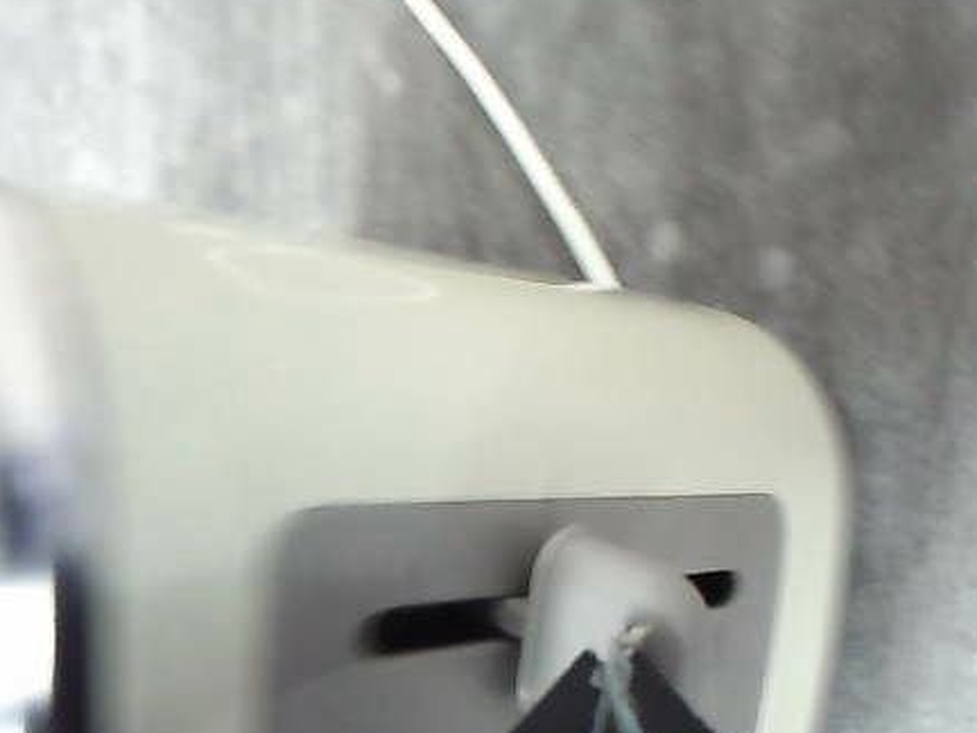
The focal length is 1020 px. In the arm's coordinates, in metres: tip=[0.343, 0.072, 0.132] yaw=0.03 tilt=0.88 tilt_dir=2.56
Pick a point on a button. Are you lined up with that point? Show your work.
Button: pixel (598, 596)
Spot straight below the gripper: (696, 664)
Offset right in the picture ~ -0.009 m
Offset up in the picture ~ 0.009 m
Picture right, in the arm's axes = (cos(yaw), sin(yaw)) = (cos(0.03), sin(0.03)) = (1.000, 0.030)
Picture up, in the arm's axes = (-sin(yaw), cos(yaw)) = (-0.030, 1.000)
Move = offset right * picture right + offset up * picture up = -0.009 * (1.000, 0.030) + 0.009 * (-0.030, 1.000) = (-0.009, 0.009) m
Target = tip + move = (0.343, 0.072) + (-0.009, 0.009) = (0.334, 0.081) m
Distance to move = sqrt((-0.009)**2 + 0.009**2) = 0.013 m
Lined up (within 0.02 m)? 0.013 < 0.02, so yes
